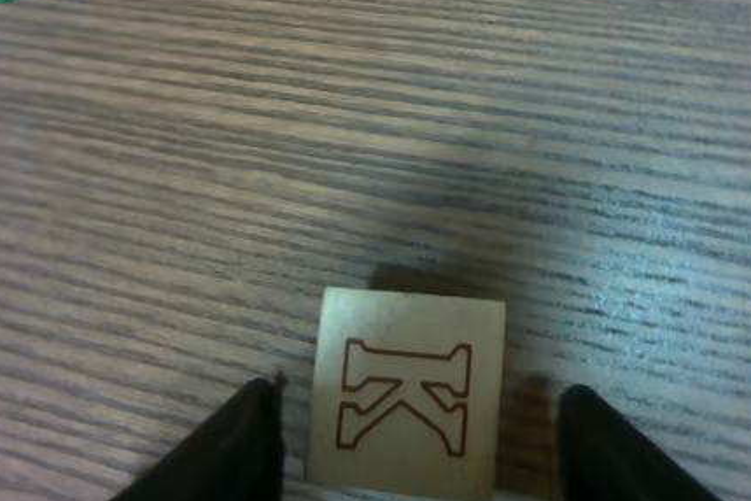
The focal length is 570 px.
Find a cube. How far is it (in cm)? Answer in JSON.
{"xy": [407, 393], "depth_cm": 9.5}
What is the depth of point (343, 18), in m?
0.134
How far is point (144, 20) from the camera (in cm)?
14.1
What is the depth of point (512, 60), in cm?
12.7
